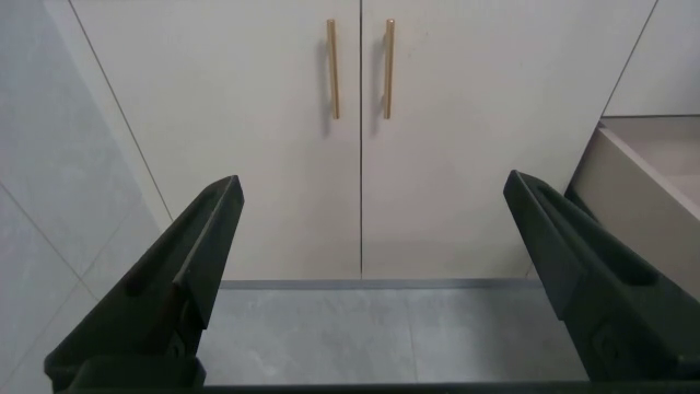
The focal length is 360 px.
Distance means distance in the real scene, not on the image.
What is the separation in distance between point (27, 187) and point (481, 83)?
681 mm

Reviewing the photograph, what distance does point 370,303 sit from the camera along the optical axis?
0.977 meters

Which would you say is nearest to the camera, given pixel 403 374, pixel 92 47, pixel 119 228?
pixel 92 47

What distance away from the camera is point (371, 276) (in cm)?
90.2

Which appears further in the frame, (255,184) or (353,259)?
(353,259)

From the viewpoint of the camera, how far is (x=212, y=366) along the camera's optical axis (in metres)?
0.847

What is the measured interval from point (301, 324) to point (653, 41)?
91.1 centimetres

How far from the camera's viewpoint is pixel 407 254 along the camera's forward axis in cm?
84.8

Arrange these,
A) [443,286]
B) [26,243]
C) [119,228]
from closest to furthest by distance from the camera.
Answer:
[26,243] → [119,228] → [443,286]

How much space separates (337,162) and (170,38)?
0.335 metres

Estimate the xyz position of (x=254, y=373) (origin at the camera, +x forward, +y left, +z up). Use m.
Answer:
(0.838, 0.225, -0.403)

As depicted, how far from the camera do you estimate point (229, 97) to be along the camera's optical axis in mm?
589

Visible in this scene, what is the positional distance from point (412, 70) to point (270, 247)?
0.502 metres

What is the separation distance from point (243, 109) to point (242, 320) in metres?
0.594

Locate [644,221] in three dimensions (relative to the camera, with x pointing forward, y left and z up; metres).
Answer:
(0.528, -0.448, -0.026)

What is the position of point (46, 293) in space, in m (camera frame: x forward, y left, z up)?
(0.498, 0.432, -0.128)

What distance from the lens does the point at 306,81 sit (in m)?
0.571

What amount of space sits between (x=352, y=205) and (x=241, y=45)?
0.366 metres

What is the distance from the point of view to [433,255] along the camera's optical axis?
850 millimetres

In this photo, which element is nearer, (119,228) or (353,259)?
(119,228)

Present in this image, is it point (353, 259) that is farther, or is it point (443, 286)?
point (443, 286)

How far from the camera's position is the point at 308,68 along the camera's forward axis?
557 mm

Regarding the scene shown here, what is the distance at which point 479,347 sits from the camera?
2.863 feet
